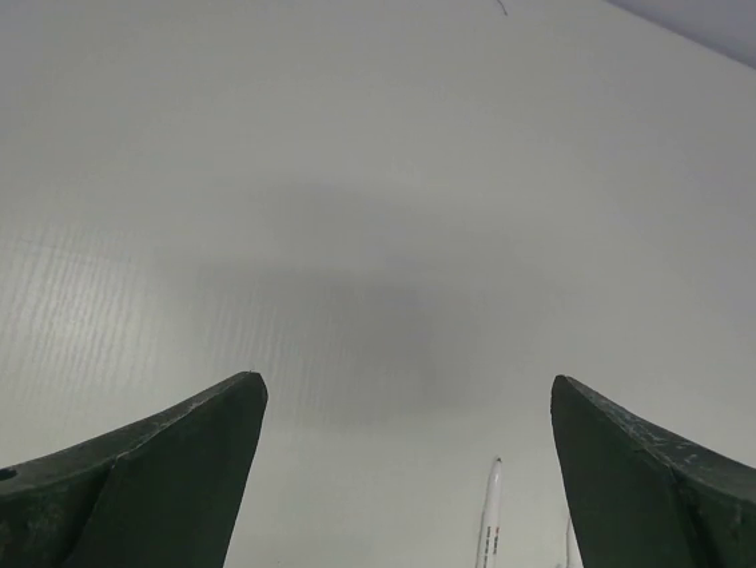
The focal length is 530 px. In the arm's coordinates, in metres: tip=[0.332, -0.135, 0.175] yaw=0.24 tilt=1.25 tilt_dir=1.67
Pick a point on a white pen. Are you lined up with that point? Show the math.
White pen: at (488, 541)
Going straight down, the gripper lands at: (318, 451)
Gap right in the image ≈ 0.103 m
Gap up in the image ≈ -0.047 m
Image right, in the arm's axes = (cos(yaw), sin(yaw)) = (cos(0.24), sin(0.24)) = (0.971, 0.238)
Image up, in the arm's axes = (-sin(yaw), cos(yaw)) = (-0.238, 0.971)
Move = gap right * image right + gap up * image up = 0.103 * (0.971, 0.238) + (-0.047) * (-0.238, 0.971) = (0.111, -0.021) m
Target = tip + move = (0.332, -0.135) + (0.111, -0.021) = (0.443, -0.156) m
Length of the move = sqrt(0.111^2 + (-0.021)^2) = 0.113 m
Lined up (within 0.02 m)? 0.113 >= 0.02, so no
